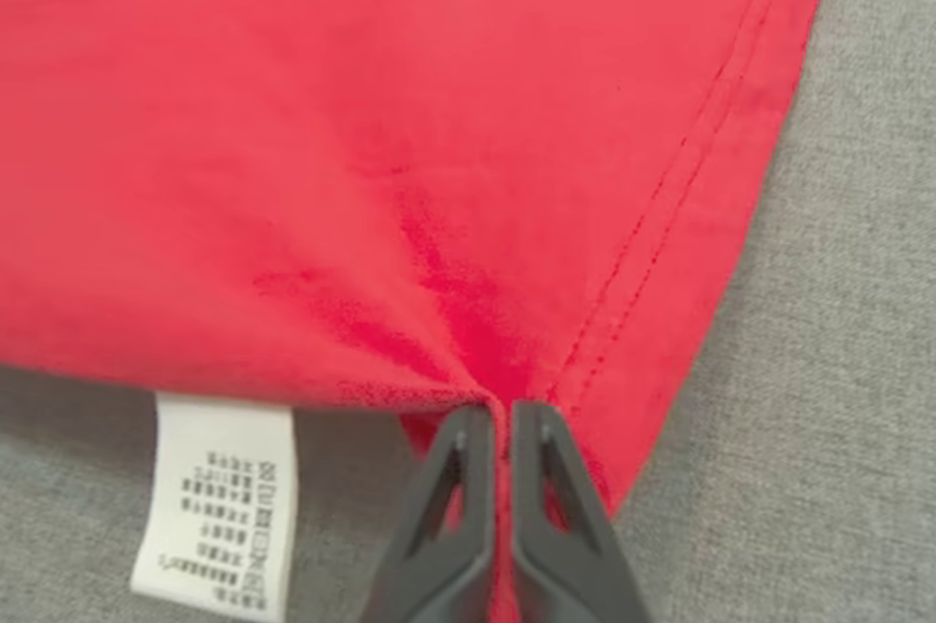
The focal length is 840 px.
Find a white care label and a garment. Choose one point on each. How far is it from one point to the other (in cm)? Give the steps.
White care label: at (217, 511), depth ~ 12.1 cm
Garment: at (267, 91), depth ~ 21.3 cm
Difference across the image ~ 9.1 cm
Depth difference = 21.3 - 12.1 = 9.2 cm
Total distance = sqrt(difference across the image**2 + depth difference**2) = sqrt(9.1**2 + 9.2**2) = 12.9 cm
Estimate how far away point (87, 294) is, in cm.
16.4
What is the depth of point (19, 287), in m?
0.17
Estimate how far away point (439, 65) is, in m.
0.21
